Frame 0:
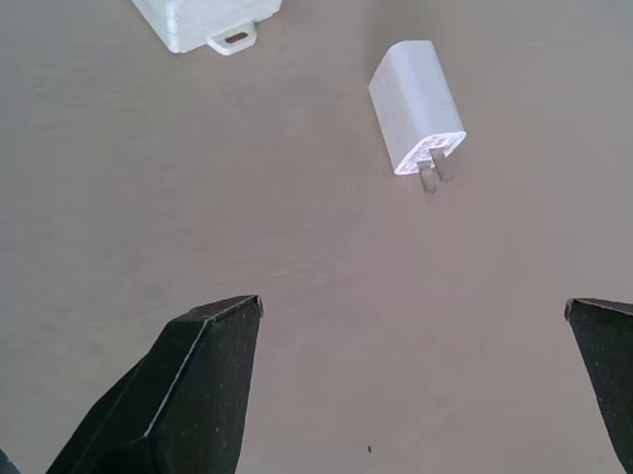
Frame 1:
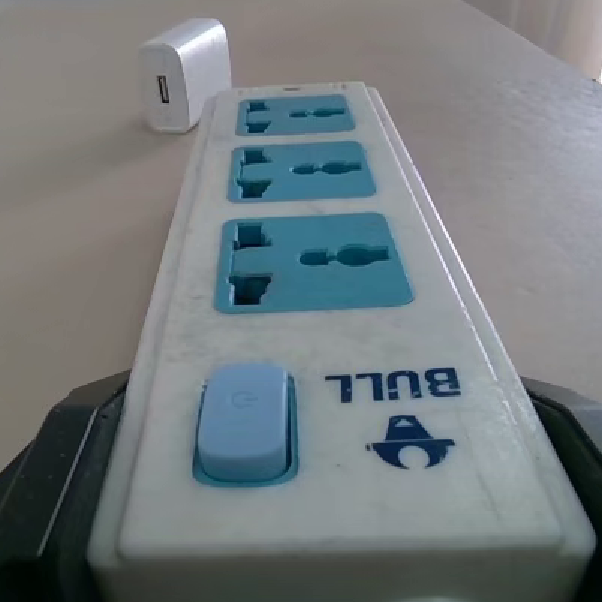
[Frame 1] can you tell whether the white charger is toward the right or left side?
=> Left
